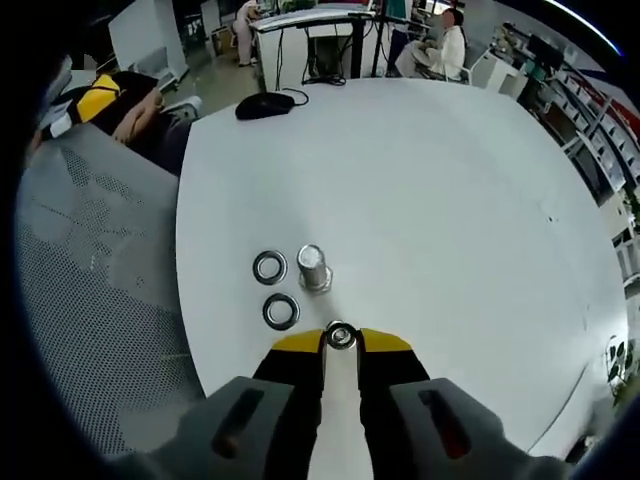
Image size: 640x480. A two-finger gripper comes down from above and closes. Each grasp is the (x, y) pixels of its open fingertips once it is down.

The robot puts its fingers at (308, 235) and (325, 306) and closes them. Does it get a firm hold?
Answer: Yes

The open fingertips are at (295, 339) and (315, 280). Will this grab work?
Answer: No

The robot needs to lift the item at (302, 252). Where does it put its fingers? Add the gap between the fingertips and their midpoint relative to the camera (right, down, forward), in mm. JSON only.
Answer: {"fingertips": [[278, 278], [351, 264]], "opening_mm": 60, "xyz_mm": [-16, 26, 166]}

